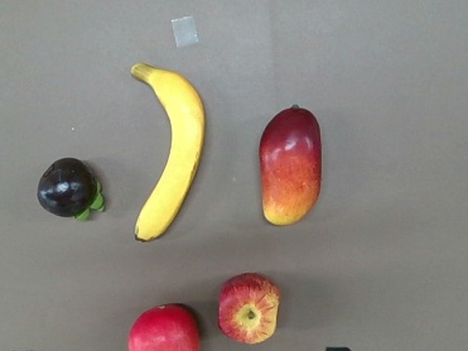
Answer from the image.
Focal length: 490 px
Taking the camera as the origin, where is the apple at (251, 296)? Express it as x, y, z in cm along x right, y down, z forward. (3.7, 12.1, 49.3)
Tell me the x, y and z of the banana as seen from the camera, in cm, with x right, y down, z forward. (-3.7, -8.1, 50.7)
